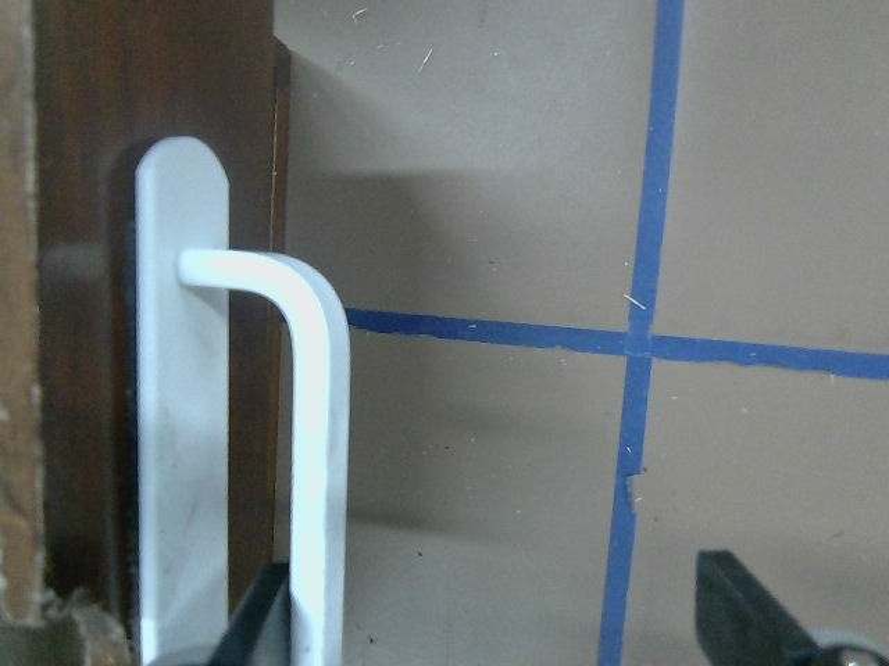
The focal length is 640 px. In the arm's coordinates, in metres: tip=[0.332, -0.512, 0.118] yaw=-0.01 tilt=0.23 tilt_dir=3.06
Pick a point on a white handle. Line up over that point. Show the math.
White handle: pixel (186, 271)
Spot straight below the gripper: (540, 449)
Offset right in the image ≈ -0.059 m
Offset up in the image ≈ 0.074 m
Image right, in the arm's axes = (cos(yaw), sin(yaw)) = (cos(-0.01), sin(-0.01)) = (1.000, -0.010)
Image up, in the arm's axes = (-sin(yaw), cos(yaw)) = (0.010, 1.000)
Move = offset right × image right + offset up × image up = -0.059 × (1.000, -0.010) + 0.074 × (0.010, 1.000) = (-0.058, 0.075) m
New position = tip + move = (0.332, -0.512) + (-0.058, 0.075) = (0.274, -0.437) m
Distance to move = √((-0.058)² + 0.075²) = 0.095 m
Lined up to begin with (within 0.02 m)? 0.095 ≥ 0.02, so no
